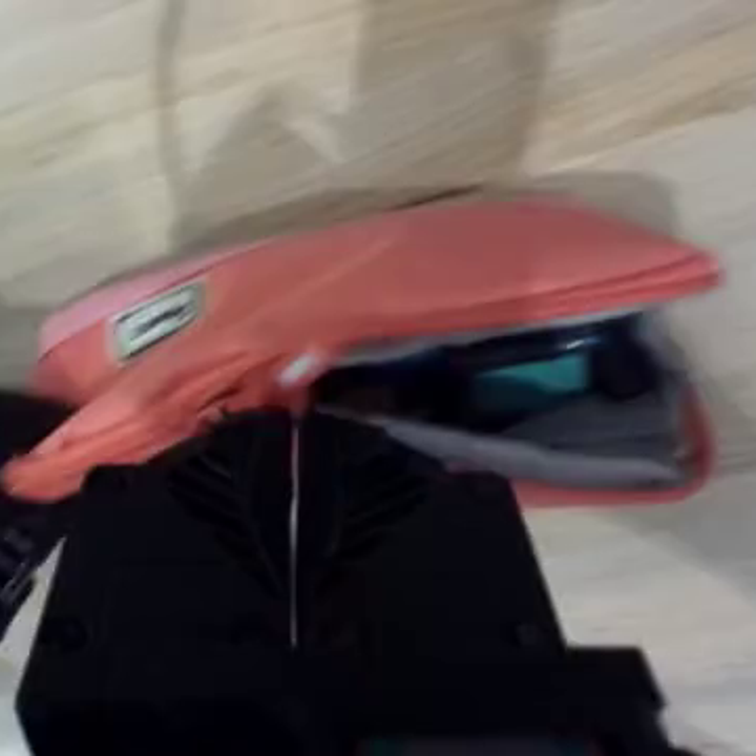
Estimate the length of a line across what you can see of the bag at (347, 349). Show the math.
Real size: about 21.6 cm
Opposite edges: (42, 347), (676, 352)
Apparent size = sqrt((676 - 42)^2 + (352 - 347)^2) = 634 px
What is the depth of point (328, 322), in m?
0.22
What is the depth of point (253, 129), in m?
0.27
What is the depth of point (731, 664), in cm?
32.9
